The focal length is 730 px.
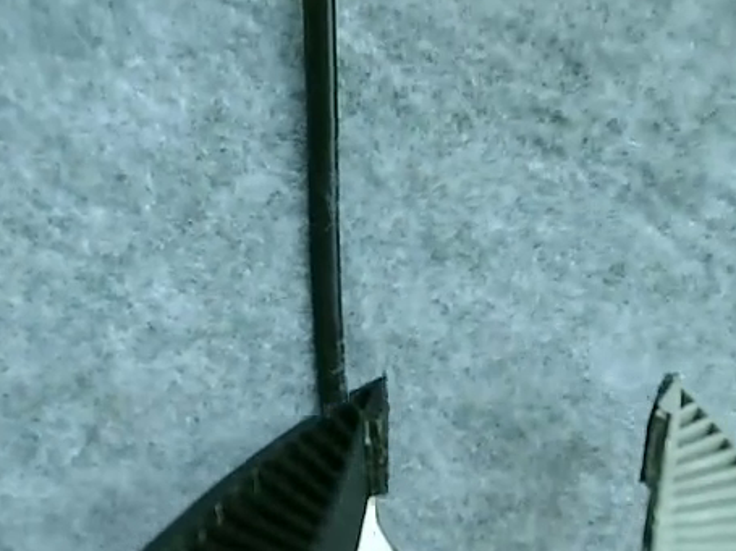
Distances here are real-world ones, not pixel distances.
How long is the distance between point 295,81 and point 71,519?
91mm

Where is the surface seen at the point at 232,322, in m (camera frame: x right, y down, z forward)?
(-0.025, 0.009, 0.135)

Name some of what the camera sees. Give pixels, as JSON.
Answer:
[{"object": "black cord", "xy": [322, 172]}]

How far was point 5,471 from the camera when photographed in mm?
140

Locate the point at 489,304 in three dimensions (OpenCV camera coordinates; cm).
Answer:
(2.2, 0.5, 13.3)

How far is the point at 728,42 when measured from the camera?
127mm

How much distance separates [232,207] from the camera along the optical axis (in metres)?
0.133

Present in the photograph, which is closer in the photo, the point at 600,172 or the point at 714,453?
the point at 714,453

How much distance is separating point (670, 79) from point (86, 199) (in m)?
0.105

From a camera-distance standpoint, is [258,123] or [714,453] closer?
[714,453]

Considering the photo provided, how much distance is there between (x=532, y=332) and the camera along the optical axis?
13.4 cm

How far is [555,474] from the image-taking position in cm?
13.7

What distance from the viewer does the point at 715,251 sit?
0.131 meters

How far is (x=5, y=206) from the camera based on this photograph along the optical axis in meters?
0.134

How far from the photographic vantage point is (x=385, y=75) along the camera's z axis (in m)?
0.130

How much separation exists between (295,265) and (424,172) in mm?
29

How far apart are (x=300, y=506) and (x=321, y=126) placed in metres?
0.065
